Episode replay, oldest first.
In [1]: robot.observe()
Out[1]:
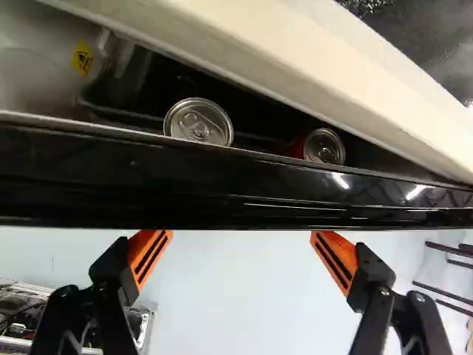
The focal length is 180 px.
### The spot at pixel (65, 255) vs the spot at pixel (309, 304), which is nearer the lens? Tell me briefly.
The nearer one is the spot at pixel (65, 255).

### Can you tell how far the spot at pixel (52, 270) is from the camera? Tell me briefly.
The spot at pixel (52, 270) sits about 25.6 inches away.

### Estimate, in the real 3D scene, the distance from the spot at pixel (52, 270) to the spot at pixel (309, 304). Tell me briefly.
Around 49.4 inches, point to point.

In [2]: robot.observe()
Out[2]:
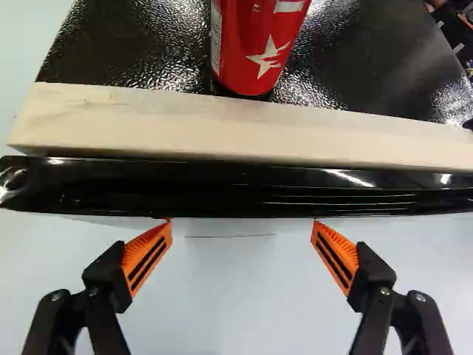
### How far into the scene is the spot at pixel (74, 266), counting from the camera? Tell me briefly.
Around 29.1 inches.

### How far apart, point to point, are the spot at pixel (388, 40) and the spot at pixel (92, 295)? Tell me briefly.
16.1 inches or so.

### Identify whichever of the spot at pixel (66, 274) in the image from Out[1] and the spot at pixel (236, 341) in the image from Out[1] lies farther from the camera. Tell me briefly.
The spot at pixel (236, 341) in the image from Out[1] is deeper.

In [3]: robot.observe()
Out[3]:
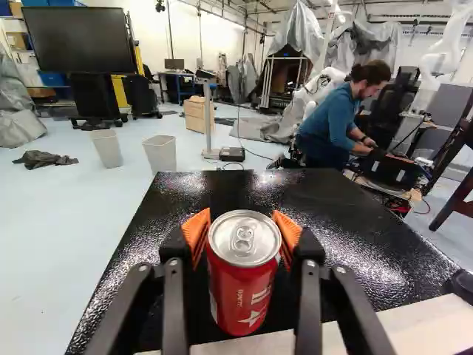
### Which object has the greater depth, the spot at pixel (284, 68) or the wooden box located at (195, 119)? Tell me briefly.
The more distant is the spot at pixel (284, 68).

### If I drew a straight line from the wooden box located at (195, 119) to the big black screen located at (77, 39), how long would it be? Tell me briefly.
~80.0 inches

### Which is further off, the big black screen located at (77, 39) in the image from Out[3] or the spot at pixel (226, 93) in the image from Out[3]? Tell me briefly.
Farther: the spot at pixel (226, 93) in the image from Out[3]

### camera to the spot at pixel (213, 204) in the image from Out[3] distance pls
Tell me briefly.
13.6 inches or so.

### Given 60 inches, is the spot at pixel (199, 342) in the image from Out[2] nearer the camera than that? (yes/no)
yes

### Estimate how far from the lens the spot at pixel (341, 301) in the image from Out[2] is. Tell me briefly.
It's roughly 34.8 inches from the lens.

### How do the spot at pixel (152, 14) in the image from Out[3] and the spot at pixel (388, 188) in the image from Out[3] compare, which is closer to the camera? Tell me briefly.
Looks like the spot at pixel (388, 188) in the image from Out[3].

